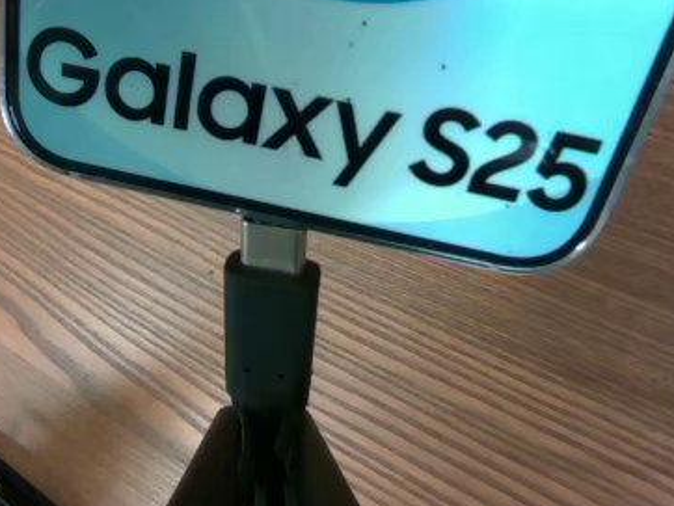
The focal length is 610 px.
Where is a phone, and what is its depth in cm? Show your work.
Position in the image: (356, 58)
Opposite edges: (4, 76), (671, 76)
Span in the image = 671 - 4 = 667 px
Physical span ≈ 6.9 cm
Distance from the camera = focal length × physical span / span in the image = 610 × 6.9 / 667 = 6.3 cm
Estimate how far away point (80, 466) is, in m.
0.393
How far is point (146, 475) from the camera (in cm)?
36.6
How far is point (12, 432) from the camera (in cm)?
42.6
